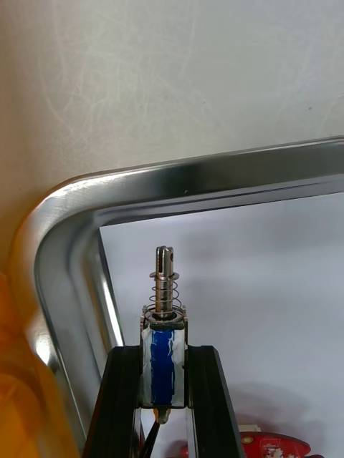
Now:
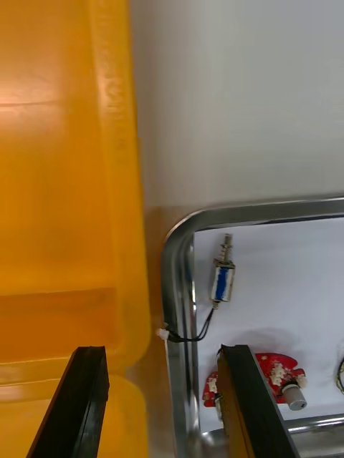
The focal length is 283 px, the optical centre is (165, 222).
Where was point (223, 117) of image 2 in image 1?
[130, 14]
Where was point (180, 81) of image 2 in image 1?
out of view
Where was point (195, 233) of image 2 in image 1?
[106, 228]
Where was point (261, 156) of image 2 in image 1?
[210, 82]
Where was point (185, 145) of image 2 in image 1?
[69, 73]
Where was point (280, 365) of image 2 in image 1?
[280, 452]
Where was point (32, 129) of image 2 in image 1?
out of view
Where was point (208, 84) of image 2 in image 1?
out of view
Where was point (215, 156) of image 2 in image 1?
[124, 88]
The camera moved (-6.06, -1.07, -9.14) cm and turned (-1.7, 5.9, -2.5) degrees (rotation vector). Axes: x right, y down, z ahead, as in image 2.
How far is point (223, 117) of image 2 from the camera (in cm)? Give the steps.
In image 1: (130, 14)
Lens distortion: small
Without the rotation = (130, 14) rotated by (1.7, -5.9, 2.5) degrees = (109, -5)
Disparity in y = -5 - 117 = -122 px
Pixels from centre = -5 - 222 = -227 px
Depth = (focal length * move down - pixels from centre * move ahead) / disparity = (283 * (-1.07) - (-227) * (-9.14)) / (-122) = (-302.81 - 2074.78) / (-122) = -2377.59 / (-122) = 19.5 cm
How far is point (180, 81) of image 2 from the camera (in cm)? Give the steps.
In image 1: out of view, so can't triangulate
Estimated depth ≈ 18.4 cm
